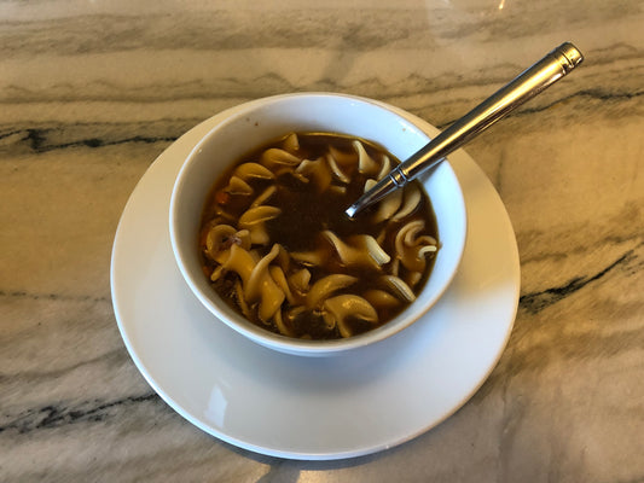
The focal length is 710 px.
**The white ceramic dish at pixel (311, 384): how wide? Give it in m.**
0.156 metres

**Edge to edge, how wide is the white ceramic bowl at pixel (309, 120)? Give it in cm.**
12.9 centimetres

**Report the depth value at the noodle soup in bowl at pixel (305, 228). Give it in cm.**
32.2 centimetres

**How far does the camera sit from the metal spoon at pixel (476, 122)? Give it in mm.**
296 millimetres

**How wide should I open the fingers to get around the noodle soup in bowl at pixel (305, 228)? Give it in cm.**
13.1 centimetres

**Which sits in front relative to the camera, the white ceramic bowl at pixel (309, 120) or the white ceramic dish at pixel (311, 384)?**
the white ceramic dish

